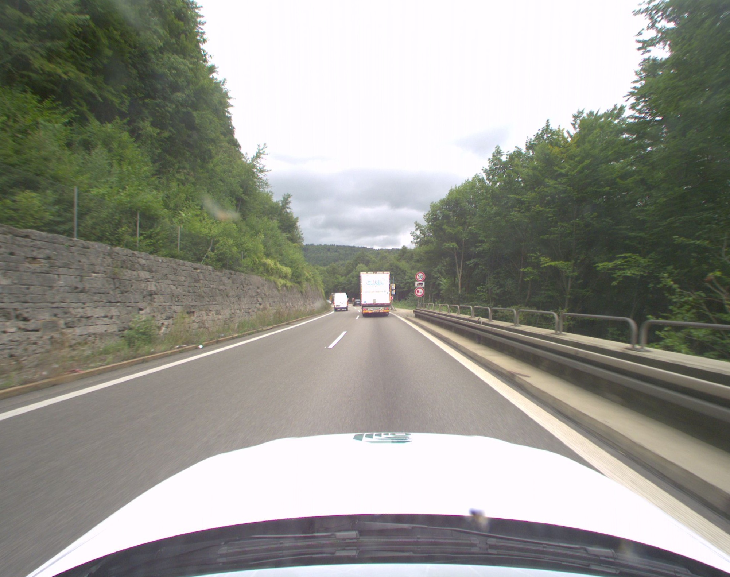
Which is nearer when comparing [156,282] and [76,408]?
[76,408]

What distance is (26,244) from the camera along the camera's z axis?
8.21m

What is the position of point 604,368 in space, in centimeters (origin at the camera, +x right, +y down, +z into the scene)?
(321, 106, 457)

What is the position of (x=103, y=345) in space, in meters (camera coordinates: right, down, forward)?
(-6.58, 1.44, 9.18)

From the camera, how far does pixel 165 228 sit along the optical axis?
14.7m

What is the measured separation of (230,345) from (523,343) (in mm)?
10160

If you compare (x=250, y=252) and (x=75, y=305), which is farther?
(x=250, y=252)

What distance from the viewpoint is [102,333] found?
31.4ft

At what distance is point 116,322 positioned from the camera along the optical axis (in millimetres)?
10184

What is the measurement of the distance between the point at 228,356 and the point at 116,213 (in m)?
6.10

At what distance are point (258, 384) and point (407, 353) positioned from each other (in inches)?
177

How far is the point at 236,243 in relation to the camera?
22.3m

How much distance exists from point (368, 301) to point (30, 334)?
23336 mm

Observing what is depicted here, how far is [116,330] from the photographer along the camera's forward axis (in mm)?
10090

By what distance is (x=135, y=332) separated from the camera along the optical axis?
34.0 feet

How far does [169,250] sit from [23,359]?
8021 millimetres

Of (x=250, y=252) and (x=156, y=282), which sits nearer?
(x=156, y=282)

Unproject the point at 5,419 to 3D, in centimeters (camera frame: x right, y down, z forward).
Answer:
(-484, 175, 492)

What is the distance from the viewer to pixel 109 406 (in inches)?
216

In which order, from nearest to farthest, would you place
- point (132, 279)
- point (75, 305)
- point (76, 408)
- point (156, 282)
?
point (76, 408)
point (75, 305)
point (132, 279)
point (156, 282)

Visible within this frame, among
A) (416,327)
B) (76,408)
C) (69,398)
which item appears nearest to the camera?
(76,408)

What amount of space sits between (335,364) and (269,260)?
21.8 metres

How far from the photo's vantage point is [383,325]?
2092 centimetres
